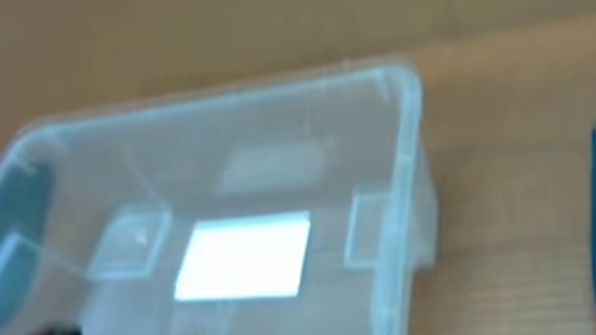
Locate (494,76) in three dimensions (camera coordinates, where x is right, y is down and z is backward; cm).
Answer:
(19.4, -8.9, -54.5)

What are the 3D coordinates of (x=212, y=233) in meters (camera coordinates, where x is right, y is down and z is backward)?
(-0.081, 0.064, -0.570)

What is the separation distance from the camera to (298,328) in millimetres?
466

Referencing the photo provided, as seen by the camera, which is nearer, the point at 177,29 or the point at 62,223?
the point at 62,223

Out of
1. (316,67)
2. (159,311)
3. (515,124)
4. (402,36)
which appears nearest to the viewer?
(515,124)

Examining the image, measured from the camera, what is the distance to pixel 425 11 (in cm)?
60.5

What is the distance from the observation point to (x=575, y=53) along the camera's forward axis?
1.704 feet

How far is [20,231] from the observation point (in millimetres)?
544

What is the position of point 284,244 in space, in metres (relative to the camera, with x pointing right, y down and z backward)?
(-0.010, 0.069, -0.526)

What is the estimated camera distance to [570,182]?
1.441 feet

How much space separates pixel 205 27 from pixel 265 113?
267 millimetres

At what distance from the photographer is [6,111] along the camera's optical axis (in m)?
0.924

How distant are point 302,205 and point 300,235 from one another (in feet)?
0.105

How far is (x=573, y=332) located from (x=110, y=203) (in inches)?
18.31

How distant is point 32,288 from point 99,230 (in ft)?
0.308

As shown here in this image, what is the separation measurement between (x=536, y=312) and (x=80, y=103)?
706 millimetres

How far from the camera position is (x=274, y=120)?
0.489 meters

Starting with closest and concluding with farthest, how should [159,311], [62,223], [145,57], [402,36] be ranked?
[159,311]
[62,223]
[402,36]
[145,57]

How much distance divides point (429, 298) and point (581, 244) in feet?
0.391

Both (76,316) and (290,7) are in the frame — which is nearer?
(76,316)

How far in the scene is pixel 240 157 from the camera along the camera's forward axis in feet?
1.757

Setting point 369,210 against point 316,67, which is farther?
point 316,67

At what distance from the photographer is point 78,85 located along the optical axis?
2.794ft
